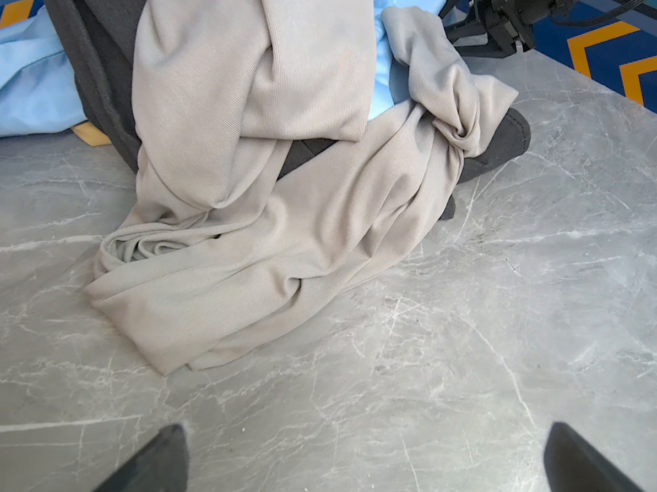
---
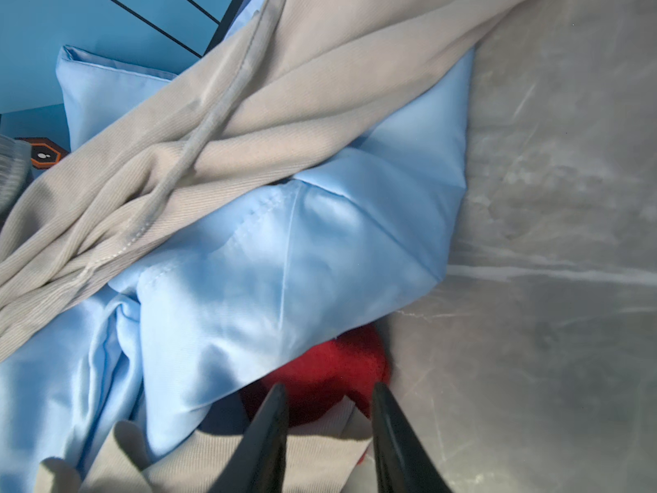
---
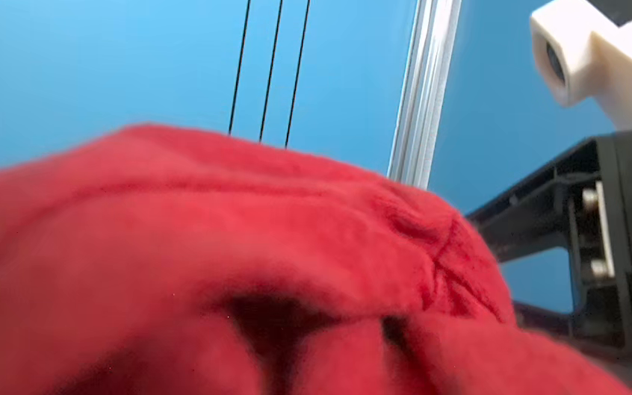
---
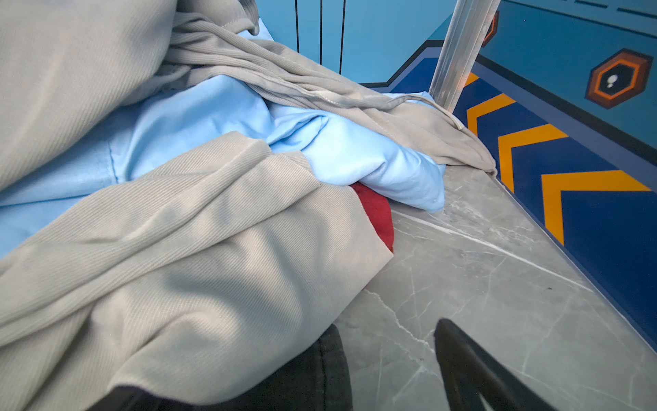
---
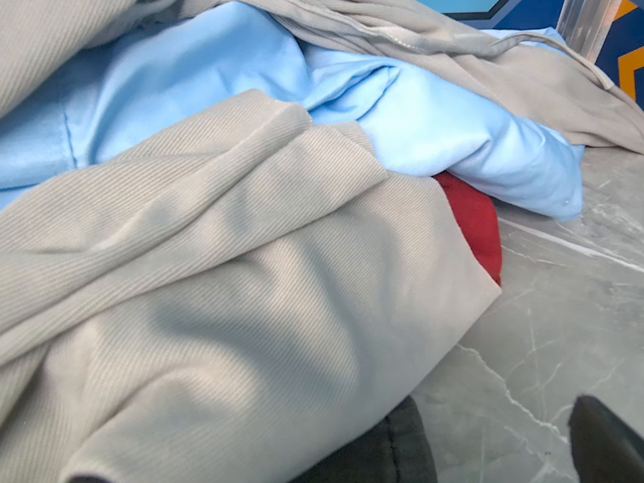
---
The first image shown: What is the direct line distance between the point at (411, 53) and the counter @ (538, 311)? About 0.223 m.
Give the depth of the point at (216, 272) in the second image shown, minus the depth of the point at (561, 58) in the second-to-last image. -0.156 m.
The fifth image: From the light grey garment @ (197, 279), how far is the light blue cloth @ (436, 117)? About 0.117 m.
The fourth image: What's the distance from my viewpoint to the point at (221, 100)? About 0.156 m.
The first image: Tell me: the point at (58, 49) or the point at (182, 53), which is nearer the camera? The point at (182, 53).
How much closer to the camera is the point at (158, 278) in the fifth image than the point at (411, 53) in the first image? 0.178 m.
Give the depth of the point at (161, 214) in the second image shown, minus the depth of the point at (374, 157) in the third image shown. -0.555 m.
